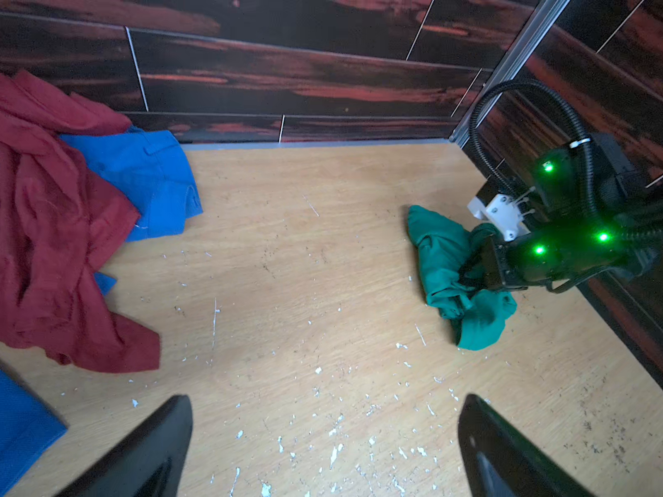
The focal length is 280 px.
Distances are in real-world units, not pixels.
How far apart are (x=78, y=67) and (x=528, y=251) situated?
594mm

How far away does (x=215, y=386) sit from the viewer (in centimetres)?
29.0

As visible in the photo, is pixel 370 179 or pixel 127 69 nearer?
pixel 127 69

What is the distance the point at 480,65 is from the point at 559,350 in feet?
1.785

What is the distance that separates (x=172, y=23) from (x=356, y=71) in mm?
295

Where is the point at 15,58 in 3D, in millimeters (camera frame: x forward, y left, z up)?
(304, 373, 210)

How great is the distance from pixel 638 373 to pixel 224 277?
2.313ft

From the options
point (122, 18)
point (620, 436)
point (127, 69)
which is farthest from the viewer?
point (620, 436)

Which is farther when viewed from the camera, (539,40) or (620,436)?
(539,40)

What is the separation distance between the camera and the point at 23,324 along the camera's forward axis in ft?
0.756

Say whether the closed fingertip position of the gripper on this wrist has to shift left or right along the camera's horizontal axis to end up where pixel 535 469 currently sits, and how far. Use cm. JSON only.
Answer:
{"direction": "right", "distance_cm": 5.3}

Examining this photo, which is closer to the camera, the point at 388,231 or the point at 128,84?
the point at 128,84

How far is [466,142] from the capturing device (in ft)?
2.487

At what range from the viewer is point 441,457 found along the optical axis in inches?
12.95

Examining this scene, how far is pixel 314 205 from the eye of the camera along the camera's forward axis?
485mm

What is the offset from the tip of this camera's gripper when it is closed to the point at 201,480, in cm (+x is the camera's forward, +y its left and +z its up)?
(15.4, 11.3, -14.8)

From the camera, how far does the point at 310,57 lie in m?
0.448

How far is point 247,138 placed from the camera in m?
0.513

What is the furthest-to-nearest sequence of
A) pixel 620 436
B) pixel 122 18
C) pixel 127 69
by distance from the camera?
1. pixel 620 436
2. pixel 127 69
3. pixel 122 18

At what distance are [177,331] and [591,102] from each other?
776mm

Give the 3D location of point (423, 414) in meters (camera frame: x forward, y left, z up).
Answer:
(0.349, -0.111, -0.190)

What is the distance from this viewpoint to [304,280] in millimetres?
396

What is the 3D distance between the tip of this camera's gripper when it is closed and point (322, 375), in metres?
0.257

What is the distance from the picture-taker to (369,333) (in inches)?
15.11

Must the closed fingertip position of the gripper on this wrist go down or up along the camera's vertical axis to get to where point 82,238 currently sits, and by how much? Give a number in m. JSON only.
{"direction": "up", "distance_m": 0.060}

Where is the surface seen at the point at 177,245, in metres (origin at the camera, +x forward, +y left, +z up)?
(0.361, 0.207, 0.003)

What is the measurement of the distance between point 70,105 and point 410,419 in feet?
1.790
